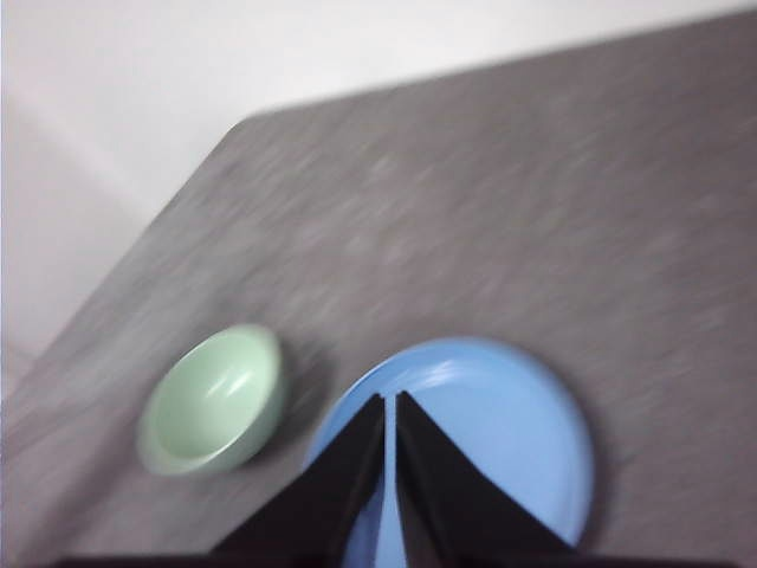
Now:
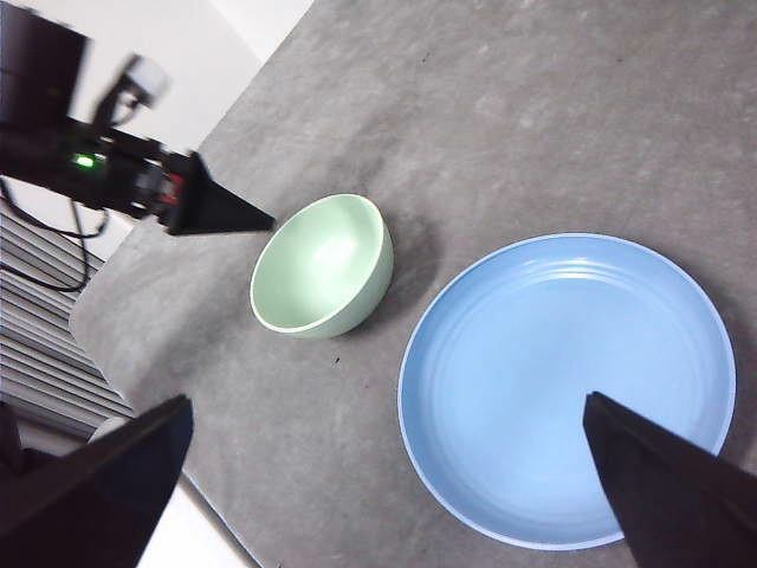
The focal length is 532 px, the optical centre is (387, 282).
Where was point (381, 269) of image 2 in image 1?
[278, 392]
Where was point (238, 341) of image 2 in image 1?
[134, 489]
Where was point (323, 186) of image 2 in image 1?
[215, 326]
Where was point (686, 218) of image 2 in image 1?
[523, 319]
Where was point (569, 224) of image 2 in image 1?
[437, 334]
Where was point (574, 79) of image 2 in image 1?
[425, 221]
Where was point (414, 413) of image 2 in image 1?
hidden
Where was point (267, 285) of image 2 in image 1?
[163, 427]
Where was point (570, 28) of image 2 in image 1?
[417, 183]
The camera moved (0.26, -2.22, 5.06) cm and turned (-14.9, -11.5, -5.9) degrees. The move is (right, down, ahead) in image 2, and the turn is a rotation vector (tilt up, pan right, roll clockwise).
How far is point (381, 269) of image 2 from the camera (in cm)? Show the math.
In image 1: (278, 392)
Lens distortion: small
Without the rotation = (278, 392) rotated by (14.9, 11.5, 5.9) degrees = (384, 245)
Disparity in y = 245 - 269 = -24 px
Pixels from centre = 245 - 282 = -37 px
Depth = (focal length * move down - pixels from centre * move ahead) / disparity = (532 * (-2.22) - (-37) * 5.06) / (-24) = (-1181.04 - (-187.22)) / (-24) = -993.82 / (-24) = 41.4 cm
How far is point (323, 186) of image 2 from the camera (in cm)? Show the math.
In image 1: (215, 326)
Lens distortion: small
Without the rotation = (215, 326) rotated by (14.9, 11.5, 5.9) degrees = (329, 175)
Disparity in y = 175 - 186 = -11 px
Pixels from centre = 175 - 282 = -107 px
Depth = (focal length * move down - pixels from centre * move ahead) / disparity = (532 * (-2.22) - (-107) * 5.06) / (-11) = (-1181.04 - (-541.42)) / (-11) = -639.62 / (-11) = 58.1 cm
